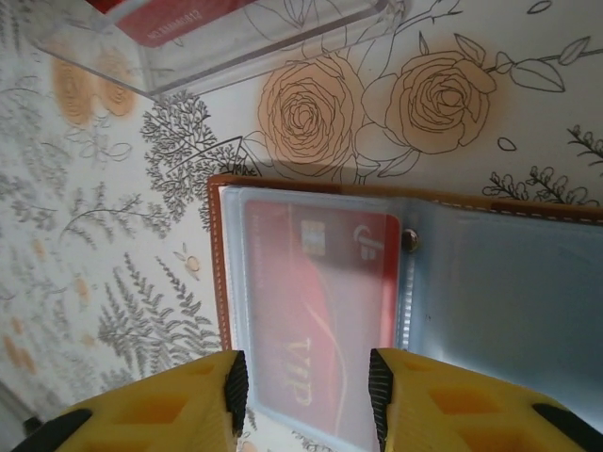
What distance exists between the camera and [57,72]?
19.5 centimetres

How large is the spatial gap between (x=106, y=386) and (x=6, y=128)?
0.194 metres

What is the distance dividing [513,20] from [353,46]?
0.132 feet

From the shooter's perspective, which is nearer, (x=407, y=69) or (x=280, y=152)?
(x=407, y=69)

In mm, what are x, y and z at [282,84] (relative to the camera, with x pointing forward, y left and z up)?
(121, 7, 47)

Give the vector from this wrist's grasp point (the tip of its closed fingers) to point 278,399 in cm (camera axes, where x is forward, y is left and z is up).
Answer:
(5.1, 1.1, -3.3)

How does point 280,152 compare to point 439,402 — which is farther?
point 280,152

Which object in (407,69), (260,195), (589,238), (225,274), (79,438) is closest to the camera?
(79,438)

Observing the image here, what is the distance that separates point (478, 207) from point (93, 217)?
205mm

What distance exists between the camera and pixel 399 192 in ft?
0.355

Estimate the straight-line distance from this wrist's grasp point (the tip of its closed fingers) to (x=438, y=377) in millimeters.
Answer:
33

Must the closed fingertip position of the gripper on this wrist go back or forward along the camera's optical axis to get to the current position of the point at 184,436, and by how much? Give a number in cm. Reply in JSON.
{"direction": "back", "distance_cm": 3.9}

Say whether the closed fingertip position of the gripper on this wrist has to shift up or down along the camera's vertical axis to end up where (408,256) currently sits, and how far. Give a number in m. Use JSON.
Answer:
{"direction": "up", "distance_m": 0.027}

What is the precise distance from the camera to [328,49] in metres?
0.109

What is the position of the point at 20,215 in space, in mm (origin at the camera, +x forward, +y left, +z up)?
(274, 214, 8)

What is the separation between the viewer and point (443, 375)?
7.3 cm

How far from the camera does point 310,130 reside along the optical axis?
0.120 meters

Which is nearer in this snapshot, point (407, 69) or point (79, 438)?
point (79, 438)

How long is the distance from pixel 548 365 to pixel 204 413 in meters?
0.081

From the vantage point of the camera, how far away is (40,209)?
9.88 inches

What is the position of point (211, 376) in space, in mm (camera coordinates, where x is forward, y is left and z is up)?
(75, 19, -31)

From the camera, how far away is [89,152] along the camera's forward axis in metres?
0.198

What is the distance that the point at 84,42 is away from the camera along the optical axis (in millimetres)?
175

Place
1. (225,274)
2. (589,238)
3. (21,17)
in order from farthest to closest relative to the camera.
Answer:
(21,17) > (225,274) > (589,238)

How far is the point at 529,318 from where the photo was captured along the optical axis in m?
0.089

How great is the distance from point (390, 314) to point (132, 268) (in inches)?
6.04

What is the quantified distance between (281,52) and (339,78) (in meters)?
0.023
